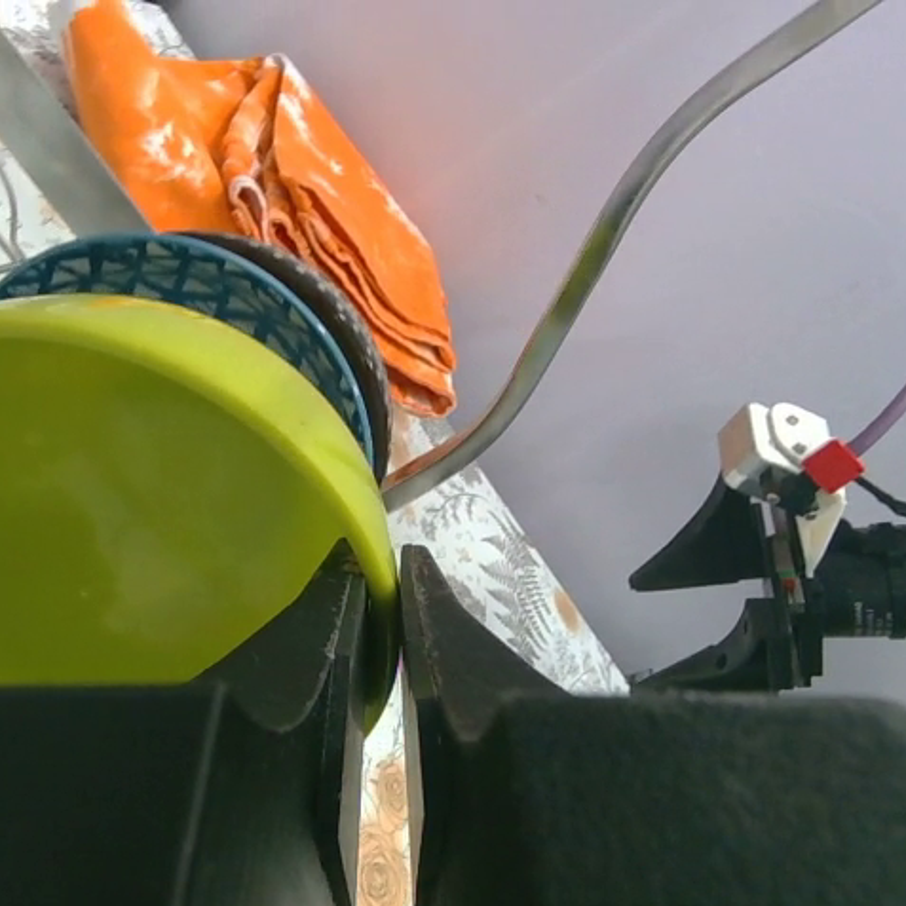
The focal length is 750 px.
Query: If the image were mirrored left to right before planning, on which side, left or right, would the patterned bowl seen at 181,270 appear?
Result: Right.
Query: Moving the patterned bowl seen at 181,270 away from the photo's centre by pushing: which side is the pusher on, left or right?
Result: Right.
